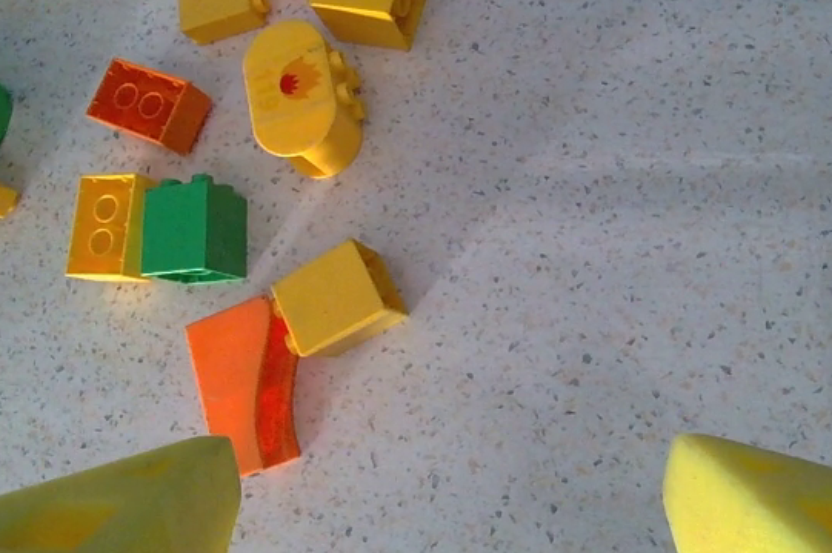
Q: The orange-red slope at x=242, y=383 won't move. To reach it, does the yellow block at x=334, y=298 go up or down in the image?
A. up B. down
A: B
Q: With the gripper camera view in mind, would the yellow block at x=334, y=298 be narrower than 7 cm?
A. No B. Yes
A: B
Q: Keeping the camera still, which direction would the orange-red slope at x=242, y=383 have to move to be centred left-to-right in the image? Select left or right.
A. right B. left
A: A
